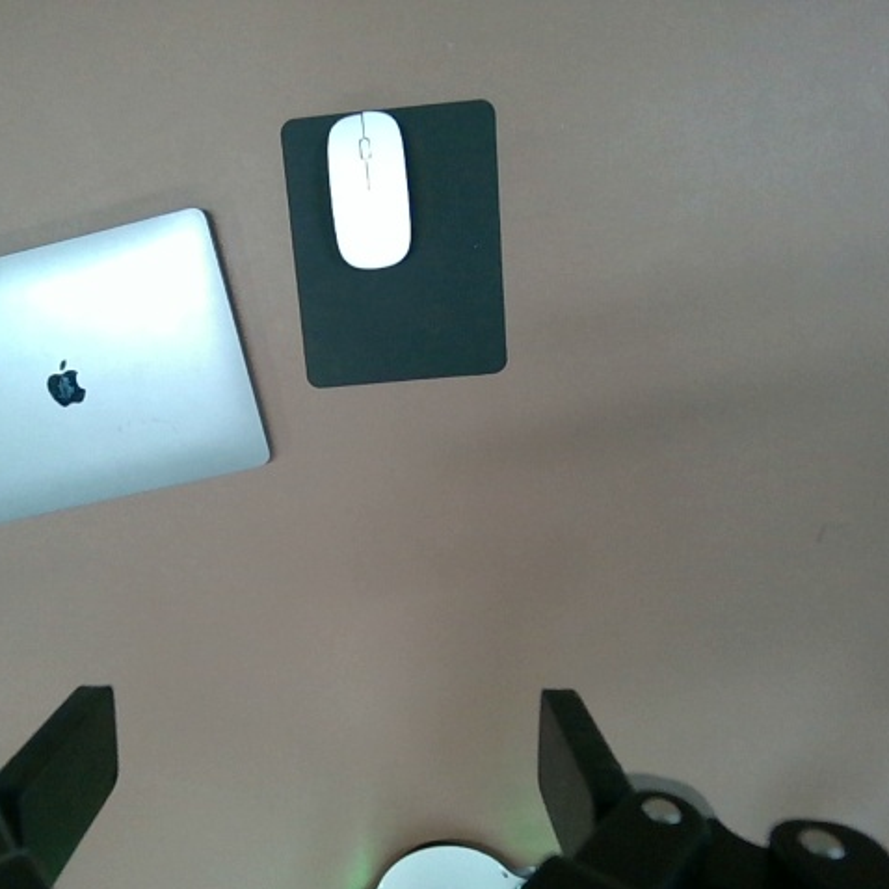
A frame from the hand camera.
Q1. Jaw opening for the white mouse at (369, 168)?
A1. Roughly 5.6 centimeters

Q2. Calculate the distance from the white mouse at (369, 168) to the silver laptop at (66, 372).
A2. Roughly 29.7 centimeters

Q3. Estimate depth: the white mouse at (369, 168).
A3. Roughly 53.8 centimeters

